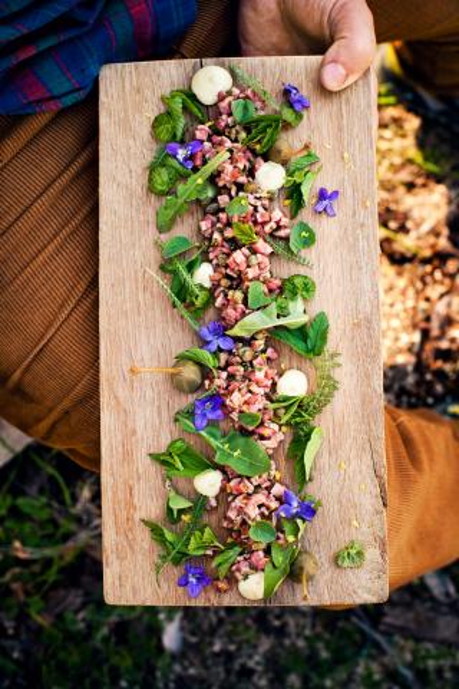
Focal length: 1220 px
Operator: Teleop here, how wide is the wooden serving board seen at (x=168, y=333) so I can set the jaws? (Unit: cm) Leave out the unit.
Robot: 17.6
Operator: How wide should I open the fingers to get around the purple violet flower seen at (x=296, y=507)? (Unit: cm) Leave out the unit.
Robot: 2.1
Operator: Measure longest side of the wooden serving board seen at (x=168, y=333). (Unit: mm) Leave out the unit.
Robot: 343
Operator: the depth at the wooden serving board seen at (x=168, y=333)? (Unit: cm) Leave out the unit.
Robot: 77.7
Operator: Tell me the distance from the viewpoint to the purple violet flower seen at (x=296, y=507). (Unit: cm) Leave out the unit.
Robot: 76.0
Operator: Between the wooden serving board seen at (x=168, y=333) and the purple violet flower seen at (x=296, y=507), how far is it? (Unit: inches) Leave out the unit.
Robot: 5.4
